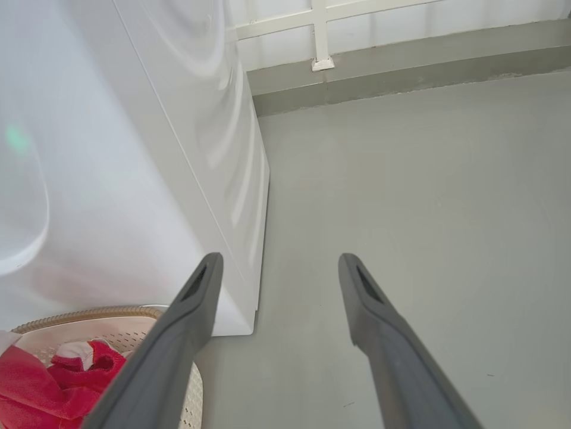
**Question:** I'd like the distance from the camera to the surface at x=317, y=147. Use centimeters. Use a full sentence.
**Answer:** The distance between the camera and the surface at x=317, y=147 comes out to 80.0 centimetres.

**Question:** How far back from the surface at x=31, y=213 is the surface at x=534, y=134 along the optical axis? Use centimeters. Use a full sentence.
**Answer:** Along the viewing axis, the surface at x=534, y=134 lies beyond the surface at x=31, y=213 by 40.0 centimetres.

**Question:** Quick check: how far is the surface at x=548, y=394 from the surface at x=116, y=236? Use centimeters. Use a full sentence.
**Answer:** The 3D distance between the surface at x=548, y=394 and the surface at x=116, y=236 comes to 51.1 centimetres.

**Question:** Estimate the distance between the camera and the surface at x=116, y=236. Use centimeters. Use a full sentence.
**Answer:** Seen from the camera, the surface at x=116, y=236 lies at a depth of 27.2 centimetres.

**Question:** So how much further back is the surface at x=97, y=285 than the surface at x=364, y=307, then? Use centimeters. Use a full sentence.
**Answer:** The additional distance from the camera to the surface at x=97, y=285, beyond the surface at x=364, y=307, is 25.9 centimetres.

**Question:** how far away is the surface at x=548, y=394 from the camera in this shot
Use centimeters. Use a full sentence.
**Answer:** In this image, the depth of the surface at x=548, y=394 is roughly 34.0 centimetres.

